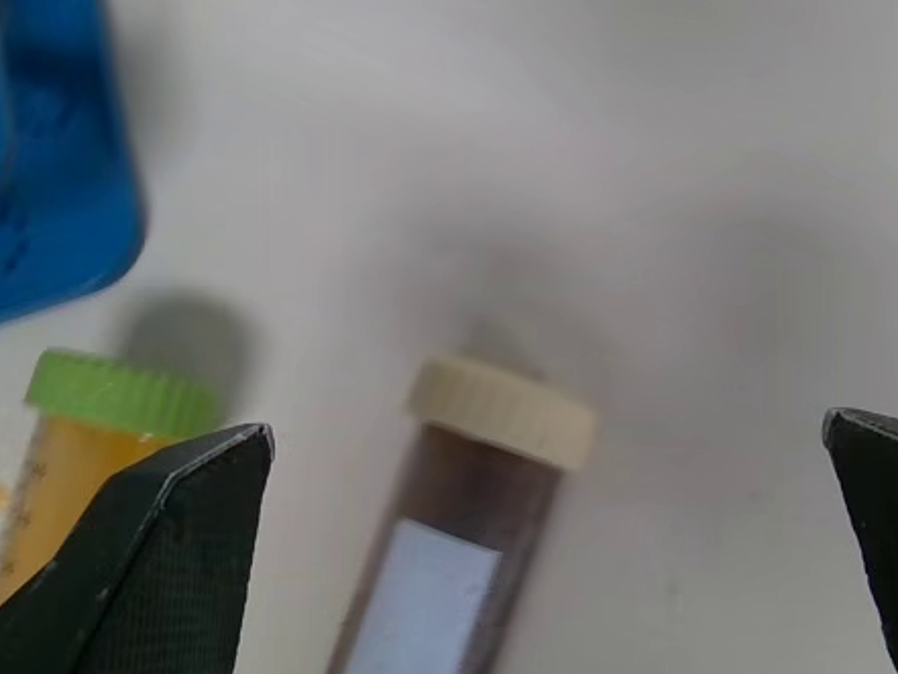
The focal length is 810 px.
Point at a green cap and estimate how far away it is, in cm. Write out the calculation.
Pixel: (100, 391)
Edges: (33, 375), (217, 420)
Apparent size = √((217 − 33)² + (420 − 375)²) = 189 px
Actual size ≈ 3.6 cm
Distance = focal length × actual size ÷ apparent size = 810 × 3.6 ÷ 189 = 15.4 cm
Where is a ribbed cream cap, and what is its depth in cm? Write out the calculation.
Pixel: (461, 396)
Edges: (417, 380), (591, 440)
Apparent size = √((591 − 417)² + (440 − 380)²) = 184 px
Actual size ≈ 3.4 cm
Distance = focal length × actual size ÷ apparent size = 810 × 3.4 ÷ 184 = 15.0 cm
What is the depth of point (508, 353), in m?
0.164
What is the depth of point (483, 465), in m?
0.143
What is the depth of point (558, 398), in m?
0.146
